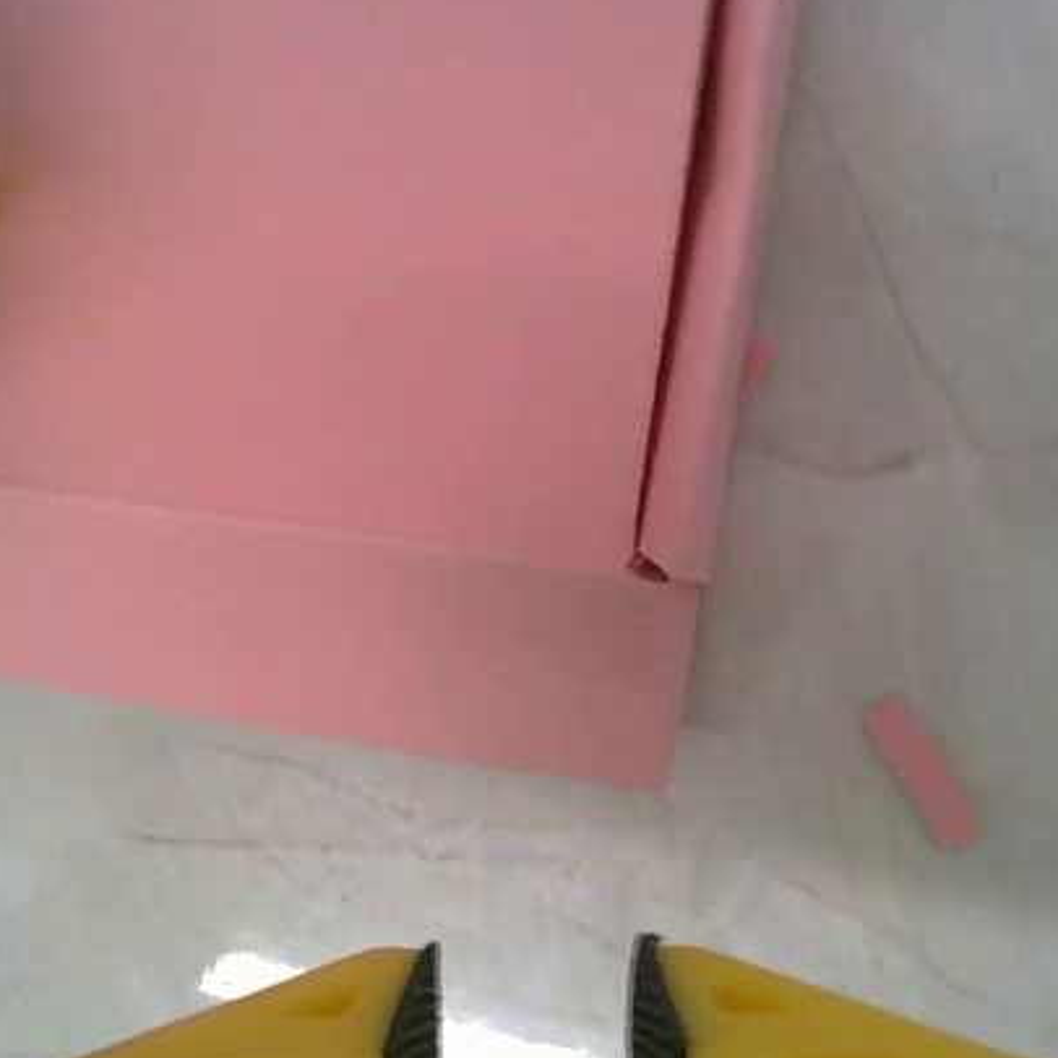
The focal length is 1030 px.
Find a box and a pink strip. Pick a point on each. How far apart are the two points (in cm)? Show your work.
Box: pixel (311, 402), depth ≈ 12.6 cm
Pink strip: pixel (921, 764), depth ≈ 13.8 cm
Difference across the image ≈ 9.3 cm
Depth difference = 13.8 − 12.6 = 1.2 cm
Straight-line distance = √(difference across the image² + depth difference²) = √(9.3² + 1.2²) = 9.4 cm
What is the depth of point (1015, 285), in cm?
13.5
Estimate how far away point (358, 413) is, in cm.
12.5
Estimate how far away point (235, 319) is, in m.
0.125
